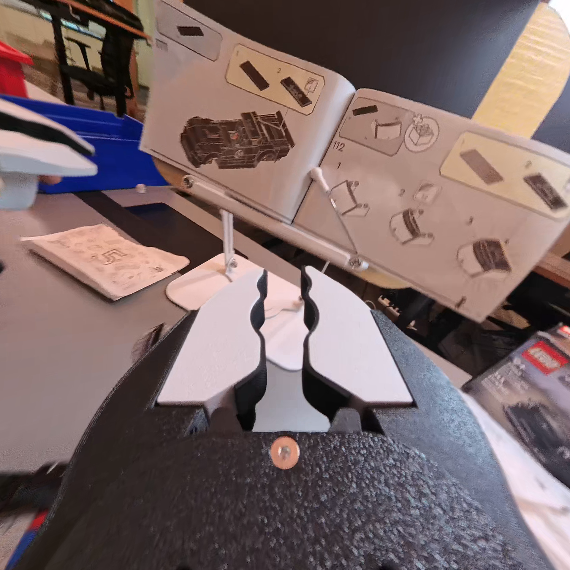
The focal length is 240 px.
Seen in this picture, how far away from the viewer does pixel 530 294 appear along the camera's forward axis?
122.8cm

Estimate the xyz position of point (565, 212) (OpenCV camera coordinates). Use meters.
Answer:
(0.194, -0.050, 0.166)

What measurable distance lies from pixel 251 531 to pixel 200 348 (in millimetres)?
49

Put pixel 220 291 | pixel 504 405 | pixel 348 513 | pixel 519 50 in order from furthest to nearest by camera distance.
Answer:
1. pixel 504 405
2. pixel 519 50
3. pixel 220 291
4. pixel 348 513

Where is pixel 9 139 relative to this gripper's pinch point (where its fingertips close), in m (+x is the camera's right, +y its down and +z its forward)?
(-0.179, -0.087, 0.011)

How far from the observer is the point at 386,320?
0.09m

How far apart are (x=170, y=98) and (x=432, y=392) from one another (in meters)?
0.31

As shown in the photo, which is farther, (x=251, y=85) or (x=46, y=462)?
(x=251, y=85)

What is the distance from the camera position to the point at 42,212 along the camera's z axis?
15.16 inches

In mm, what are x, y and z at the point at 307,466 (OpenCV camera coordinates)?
(4, 36, 47)

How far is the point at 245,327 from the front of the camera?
86 mm

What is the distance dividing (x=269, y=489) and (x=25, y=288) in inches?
14.74

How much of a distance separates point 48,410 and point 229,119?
0.30 metres

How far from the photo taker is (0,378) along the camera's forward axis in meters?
0.20

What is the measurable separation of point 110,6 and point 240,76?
3.29 metres

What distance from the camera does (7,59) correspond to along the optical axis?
47.9 cm

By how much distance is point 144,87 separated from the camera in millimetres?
4756

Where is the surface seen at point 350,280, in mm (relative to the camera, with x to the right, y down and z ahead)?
(548, -33, 1995)

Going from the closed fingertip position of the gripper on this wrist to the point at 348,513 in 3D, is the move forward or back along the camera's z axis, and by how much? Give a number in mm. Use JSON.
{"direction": "back", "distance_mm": 103}

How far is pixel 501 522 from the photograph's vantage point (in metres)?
0.04

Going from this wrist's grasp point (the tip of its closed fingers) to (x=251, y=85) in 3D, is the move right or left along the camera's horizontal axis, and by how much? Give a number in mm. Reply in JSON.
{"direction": "left", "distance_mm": 30}

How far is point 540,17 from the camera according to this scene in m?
0.17

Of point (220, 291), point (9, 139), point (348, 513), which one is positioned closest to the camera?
point (348, 513)

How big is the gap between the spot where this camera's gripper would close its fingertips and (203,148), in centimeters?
18.1

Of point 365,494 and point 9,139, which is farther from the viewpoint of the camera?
point 9,139

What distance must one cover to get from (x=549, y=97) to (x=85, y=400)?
45.2cm

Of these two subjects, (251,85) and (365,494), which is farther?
(251,85)
